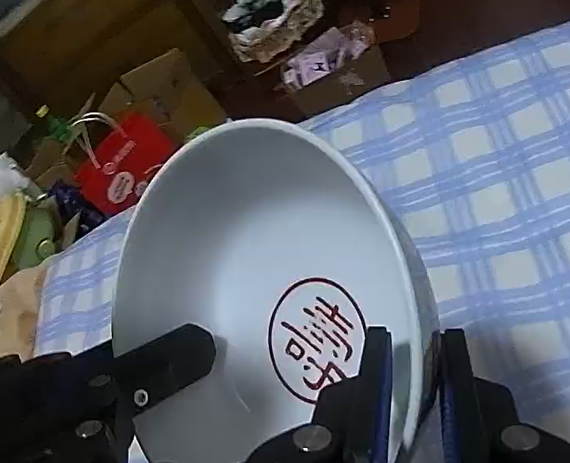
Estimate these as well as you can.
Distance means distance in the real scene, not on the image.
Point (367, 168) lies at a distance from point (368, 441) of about 33.4 cm.
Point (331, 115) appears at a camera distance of 46.5 cm.
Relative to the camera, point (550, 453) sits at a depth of 6.5 cm.
